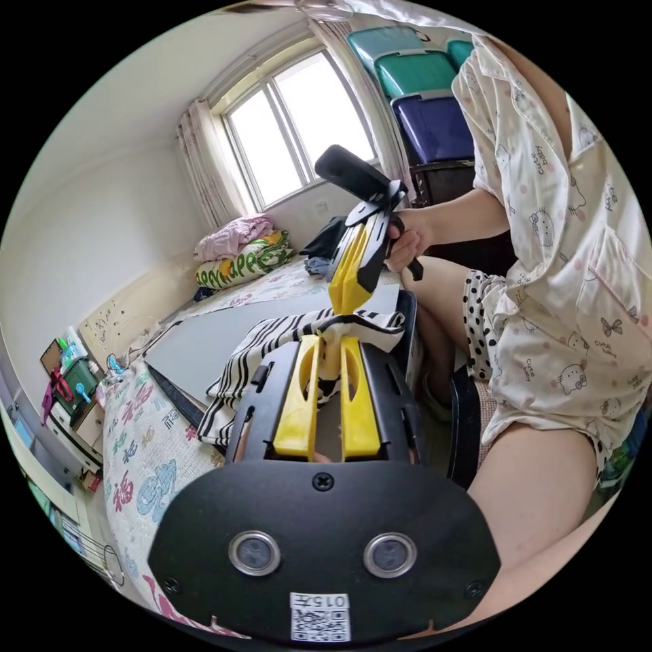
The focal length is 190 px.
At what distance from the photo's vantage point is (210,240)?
1718 millimetres

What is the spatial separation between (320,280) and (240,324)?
1.392 ft

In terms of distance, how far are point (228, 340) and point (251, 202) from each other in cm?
230.2

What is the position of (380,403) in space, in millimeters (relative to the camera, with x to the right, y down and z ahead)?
(23, 30, 77)

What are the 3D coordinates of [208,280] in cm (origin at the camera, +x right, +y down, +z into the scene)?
(-142.6, -61.2, 197.2)

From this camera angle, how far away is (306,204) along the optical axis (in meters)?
1.69

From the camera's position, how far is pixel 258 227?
1.74 m

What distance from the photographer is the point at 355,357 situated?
0.10 m

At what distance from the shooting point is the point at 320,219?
5.796ft

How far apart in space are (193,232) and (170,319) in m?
1.38

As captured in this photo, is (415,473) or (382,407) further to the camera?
(382,407)

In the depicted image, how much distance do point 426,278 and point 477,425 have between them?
17.22 inches

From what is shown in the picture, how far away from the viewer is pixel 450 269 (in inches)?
19.23

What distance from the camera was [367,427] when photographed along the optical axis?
68 millimetres

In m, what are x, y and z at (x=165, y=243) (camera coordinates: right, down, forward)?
(-2.250, -1.229, 1.893)

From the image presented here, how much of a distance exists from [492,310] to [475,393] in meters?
0.20

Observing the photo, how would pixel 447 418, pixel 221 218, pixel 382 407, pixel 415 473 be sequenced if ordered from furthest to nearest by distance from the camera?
pixel 221 218 → pixel 447 418 → pixel 382 407 → pixel 415 473

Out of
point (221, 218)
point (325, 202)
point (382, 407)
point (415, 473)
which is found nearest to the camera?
point (415, 473)

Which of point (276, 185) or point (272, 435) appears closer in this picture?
point (272, 435)

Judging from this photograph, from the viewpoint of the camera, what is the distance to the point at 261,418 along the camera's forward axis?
7.0 cm

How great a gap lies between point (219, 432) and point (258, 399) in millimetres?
324

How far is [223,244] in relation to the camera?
5.333ft

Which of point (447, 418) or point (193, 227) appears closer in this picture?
point (447, 418)
